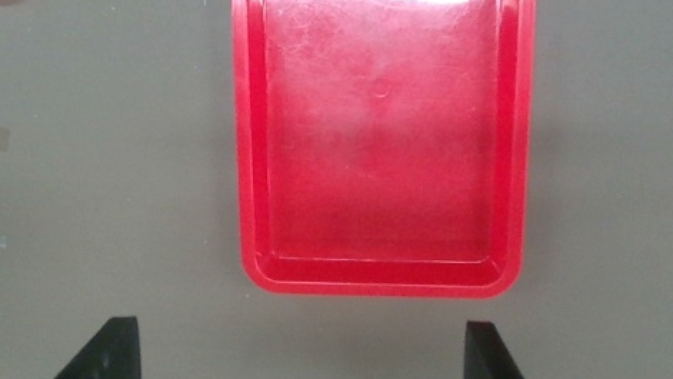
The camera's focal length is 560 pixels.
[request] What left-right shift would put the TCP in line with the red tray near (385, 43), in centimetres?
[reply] Estimate: 5.1 cm to the right.
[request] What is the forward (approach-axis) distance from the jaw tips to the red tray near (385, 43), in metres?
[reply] Approximately 0.364 m.
